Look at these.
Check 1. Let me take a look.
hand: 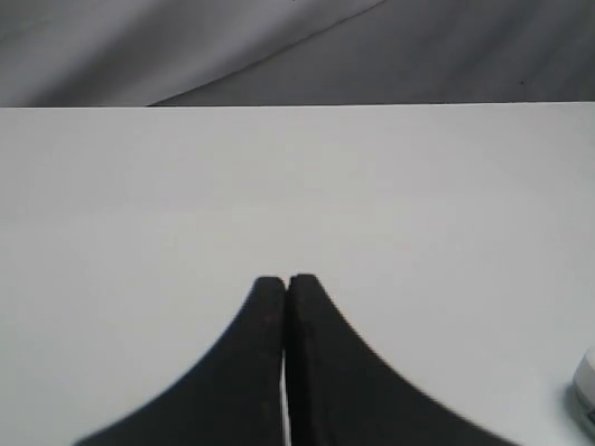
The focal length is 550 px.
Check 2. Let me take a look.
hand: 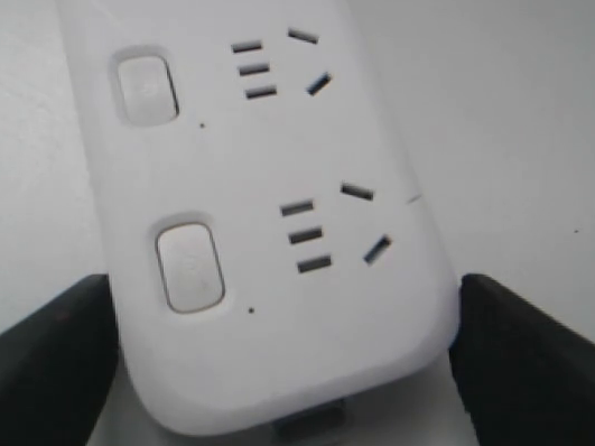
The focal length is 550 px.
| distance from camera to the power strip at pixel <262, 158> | 10.7 cm |
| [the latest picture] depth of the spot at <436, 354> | 10.4 cm |
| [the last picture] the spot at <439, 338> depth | 10.3 cm |
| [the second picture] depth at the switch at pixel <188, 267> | 10.0 cm |
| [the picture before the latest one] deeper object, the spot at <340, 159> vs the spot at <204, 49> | the spot at <204, 49> |
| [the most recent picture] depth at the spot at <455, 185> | 15.5 cm |
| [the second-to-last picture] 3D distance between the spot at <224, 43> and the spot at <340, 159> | 41.2 cm |
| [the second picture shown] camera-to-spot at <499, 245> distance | 15.1 cm |
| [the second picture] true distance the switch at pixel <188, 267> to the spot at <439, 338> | 4.7 cm |
